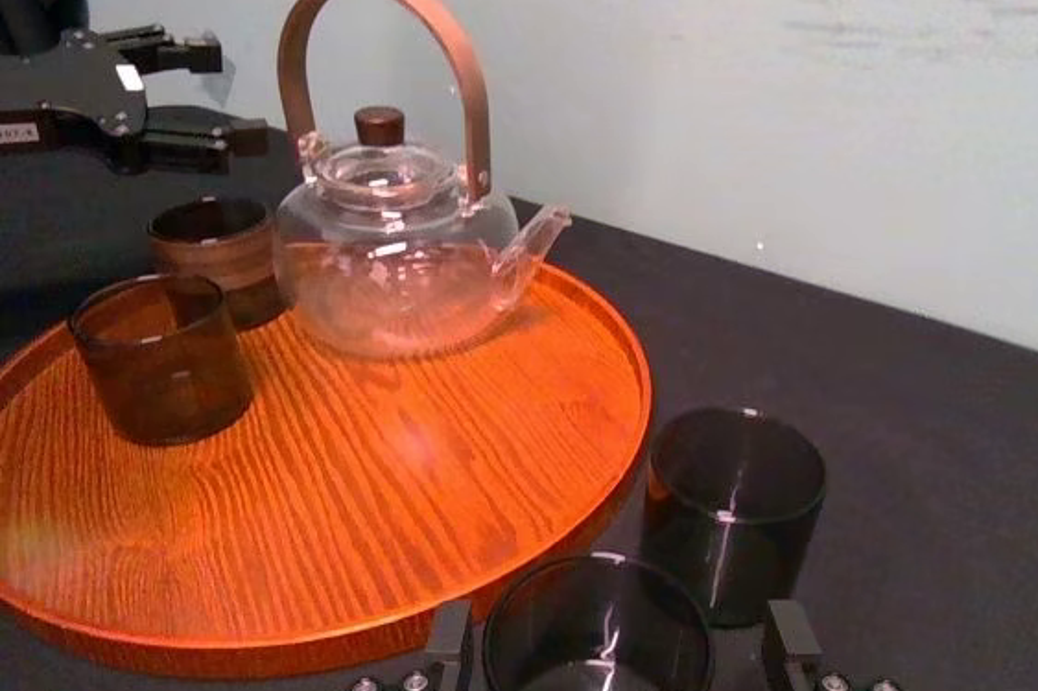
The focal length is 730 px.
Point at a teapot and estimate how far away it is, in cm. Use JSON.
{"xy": [402, 257], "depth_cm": 38.5}
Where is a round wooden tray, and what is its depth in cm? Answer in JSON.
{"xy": [292, 542], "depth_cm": 30.3}
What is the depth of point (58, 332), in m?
0.407
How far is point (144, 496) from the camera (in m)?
0.322
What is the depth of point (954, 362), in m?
0.438
